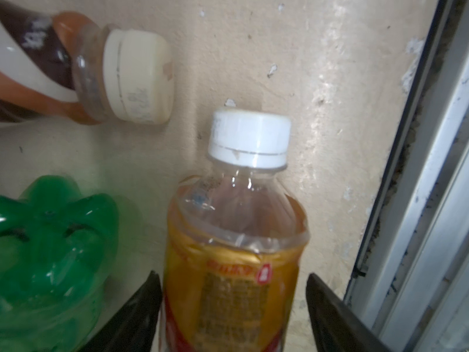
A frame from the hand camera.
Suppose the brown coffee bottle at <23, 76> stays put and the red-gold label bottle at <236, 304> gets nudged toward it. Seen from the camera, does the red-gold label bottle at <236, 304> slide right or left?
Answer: Left.
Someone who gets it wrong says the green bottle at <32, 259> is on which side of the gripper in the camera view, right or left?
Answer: Right.
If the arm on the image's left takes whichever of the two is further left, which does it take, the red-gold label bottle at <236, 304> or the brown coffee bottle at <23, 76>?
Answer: The brown coffee bottle.
